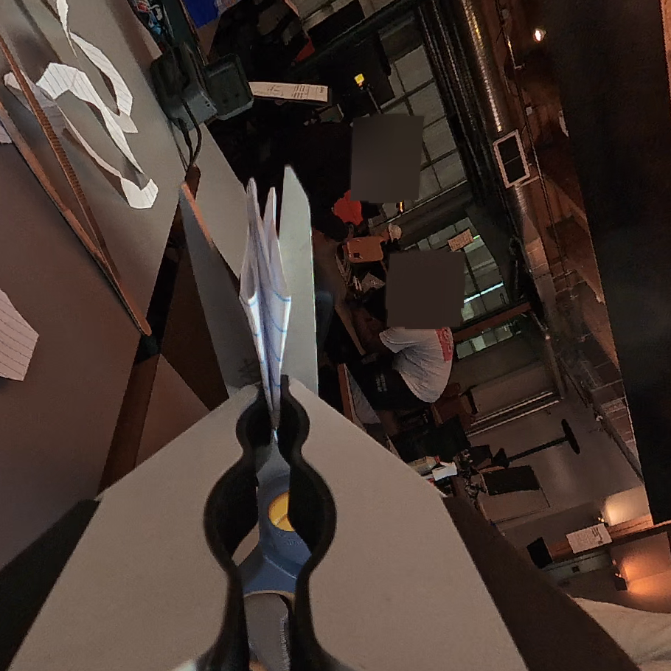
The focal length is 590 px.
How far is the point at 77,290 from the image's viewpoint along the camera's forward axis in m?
0.357

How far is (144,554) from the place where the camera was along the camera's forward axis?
7.9 cm

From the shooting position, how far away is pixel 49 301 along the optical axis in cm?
32.4

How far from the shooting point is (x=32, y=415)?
0.267m

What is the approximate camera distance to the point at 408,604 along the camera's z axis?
0.073 m

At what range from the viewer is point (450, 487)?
15.803 feet

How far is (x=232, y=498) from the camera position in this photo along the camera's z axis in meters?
0.096

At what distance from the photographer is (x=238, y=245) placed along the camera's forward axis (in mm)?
749
